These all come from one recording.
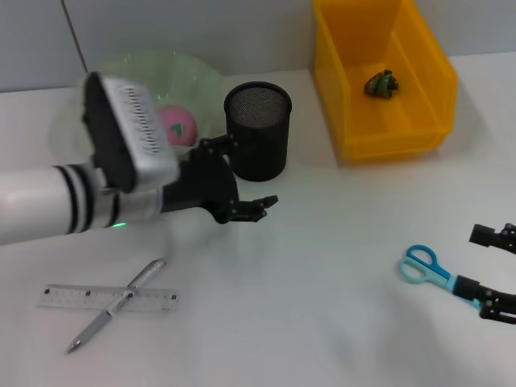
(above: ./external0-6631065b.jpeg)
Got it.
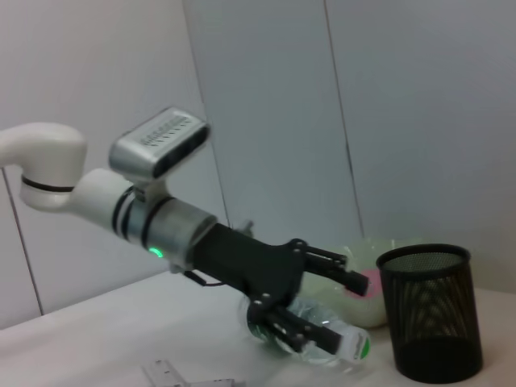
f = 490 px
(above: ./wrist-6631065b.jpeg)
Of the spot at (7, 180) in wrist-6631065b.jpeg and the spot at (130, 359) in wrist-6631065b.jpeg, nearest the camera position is the spot at (130, 359) in wrist-6631065b.jpeg.
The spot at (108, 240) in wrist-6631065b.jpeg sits 928 millimeters from the camera.
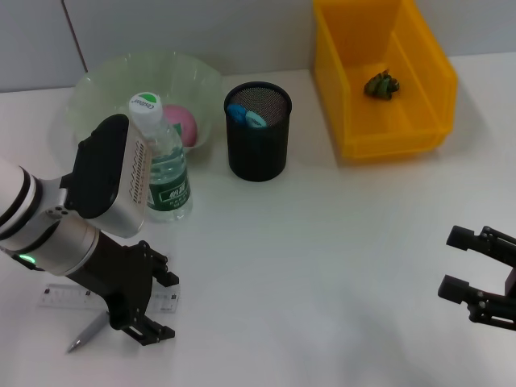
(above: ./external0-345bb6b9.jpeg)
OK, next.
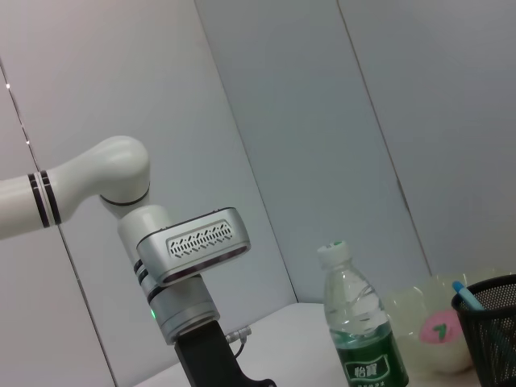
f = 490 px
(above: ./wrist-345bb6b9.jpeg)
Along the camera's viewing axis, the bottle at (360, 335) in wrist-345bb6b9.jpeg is 467 millimeters out.
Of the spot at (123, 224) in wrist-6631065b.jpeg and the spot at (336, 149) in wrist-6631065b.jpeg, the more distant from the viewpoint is the spot at (336, 149) in wrist-6631065b.jpeg.
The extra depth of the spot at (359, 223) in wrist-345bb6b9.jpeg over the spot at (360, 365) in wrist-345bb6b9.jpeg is 352 millimeters.
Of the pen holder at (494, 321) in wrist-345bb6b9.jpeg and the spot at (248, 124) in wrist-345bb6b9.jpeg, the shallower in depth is the pen holder at (494, 321) in wrist-345bb6b9.jpeg.
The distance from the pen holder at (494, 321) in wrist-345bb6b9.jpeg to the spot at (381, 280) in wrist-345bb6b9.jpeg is 429 millimeters.
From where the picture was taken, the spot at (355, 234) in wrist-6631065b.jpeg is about 767 millimeters away.
